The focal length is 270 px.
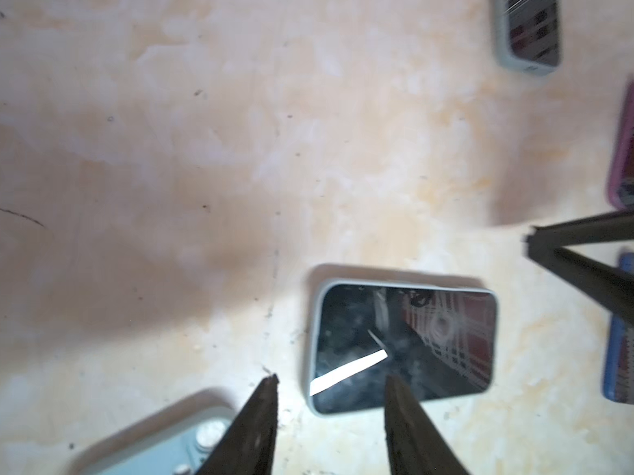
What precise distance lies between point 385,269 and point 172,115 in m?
0.147

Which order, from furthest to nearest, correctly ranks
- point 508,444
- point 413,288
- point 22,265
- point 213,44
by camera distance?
point 508,444
point 413,288
point 213,44
point 22,265

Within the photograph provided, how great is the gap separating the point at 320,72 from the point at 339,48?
0.071 ft

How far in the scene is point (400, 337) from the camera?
0.177 metres

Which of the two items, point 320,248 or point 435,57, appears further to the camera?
point 435,57

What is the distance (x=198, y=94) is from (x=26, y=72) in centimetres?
6.6

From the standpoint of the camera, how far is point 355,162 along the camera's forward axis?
175mm

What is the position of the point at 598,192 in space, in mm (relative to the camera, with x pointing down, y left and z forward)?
(-43, -290, 266)

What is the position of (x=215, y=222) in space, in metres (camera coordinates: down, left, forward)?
(-0.007, 0.053, 0.148)

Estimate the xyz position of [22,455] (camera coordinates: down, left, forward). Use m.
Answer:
(0.085, 0.123, 0.122)

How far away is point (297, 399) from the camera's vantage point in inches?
6.38

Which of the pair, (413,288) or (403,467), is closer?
(403,467)

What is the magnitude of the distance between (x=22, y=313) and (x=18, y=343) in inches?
0.46

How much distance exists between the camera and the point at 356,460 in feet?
0.572

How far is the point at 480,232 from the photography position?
0.211 metres

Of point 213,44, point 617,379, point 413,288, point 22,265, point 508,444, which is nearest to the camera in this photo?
point 22,265

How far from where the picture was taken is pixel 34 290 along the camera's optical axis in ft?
0.408

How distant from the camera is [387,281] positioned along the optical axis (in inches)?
6.83

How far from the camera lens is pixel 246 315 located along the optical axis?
152 mm

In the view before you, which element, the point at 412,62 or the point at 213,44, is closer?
the point at 213,44

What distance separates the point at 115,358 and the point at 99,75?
12.2 centimetres

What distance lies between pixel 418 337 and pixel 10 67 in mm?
243

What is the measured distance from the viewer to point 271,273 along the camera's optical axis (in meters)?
0.157
